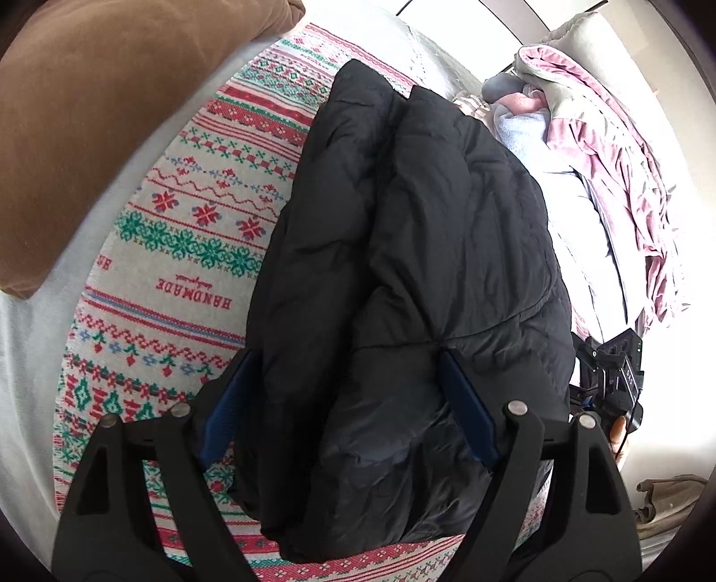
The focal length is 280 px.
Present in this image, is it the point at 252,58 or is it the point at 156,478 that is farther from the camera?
the point at 252,58

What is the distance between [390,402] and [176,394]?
0.103 m

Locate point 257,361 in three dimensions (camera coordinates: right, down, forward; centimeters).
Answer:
(-3.8, 3.2, 10.5)

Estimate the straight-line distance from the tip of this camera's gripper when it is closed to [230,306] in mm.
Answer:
70

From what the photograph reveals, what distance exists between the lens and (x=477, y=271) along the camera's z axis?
0.129 meters

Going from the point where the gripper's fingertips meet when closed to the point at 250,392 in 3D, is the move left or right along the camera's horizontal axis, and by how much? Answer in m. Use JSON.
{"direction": "left", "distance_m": 0.039}

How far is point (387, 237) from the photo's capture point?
113 millimetres

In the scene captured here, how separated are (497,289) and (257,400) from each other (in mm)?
128

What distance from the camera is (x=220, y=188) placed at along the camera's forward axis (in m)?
0.159

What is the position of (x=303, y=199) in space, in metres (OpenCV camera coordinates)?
(-0.021, -0.039, 0.122)

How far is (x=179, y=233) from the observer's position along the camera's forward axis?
0.136 meters

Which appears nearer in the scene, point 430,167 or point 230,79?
point 430,167

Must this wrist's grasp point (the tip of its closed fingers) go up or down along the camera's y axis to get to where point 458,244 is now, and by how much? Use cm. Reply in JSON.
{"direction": "up", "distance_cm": 5.4}

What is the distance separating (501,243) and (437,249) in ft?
0.179

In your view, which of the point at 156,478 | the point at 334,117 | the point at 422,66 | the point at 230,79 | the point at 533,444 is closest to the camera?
the point at 533,444

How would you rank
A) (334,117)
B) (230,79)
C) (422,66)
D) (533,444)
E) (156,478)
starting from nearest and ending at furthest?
(533,444) → (156,478) → (334,117) → (230,79) → (422,66)

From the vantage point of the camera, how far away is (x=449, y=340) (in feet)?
0.374

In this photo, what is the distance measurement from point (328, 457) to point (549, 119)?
0.598m

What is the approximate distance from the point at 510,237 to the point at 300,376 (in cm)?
13.4

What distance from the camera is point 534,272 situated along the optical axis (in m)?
0.137

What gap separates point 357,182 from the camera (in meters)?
0.132

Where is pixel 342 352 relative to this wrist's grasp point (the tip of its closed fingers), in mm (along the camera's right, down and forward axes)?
(-3, -8, -24)

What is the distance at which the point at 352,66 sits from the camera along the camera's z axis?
162mm

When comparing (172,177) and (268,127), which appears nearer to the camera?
(172,177)

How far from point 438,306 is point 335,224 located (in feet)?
0.188

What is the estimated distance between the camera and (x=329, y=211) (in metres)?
0.121

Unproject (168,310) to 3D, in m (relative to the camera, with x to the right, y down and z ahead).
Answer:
(-0.095, 0.014, 0.121)
